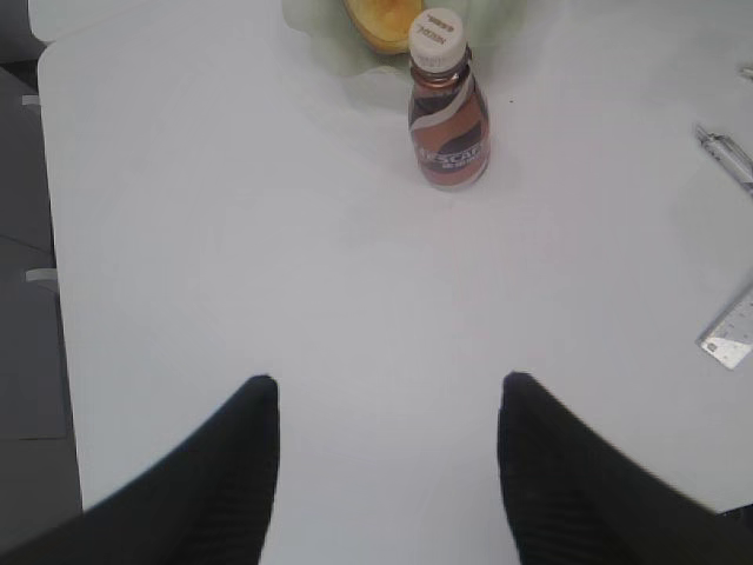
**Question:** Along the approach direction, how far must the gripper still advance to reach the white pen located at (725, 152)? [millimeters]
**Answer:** 336

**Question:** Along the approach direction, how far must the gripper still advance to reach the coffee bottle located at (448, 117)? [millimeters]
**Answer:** 279

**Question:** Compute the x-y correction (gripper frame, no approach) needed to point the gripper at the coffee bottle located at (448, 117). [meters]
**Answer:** right by 0.042 / up by 0.027

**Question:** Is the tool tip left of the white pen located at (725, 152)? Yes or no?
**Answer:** yes

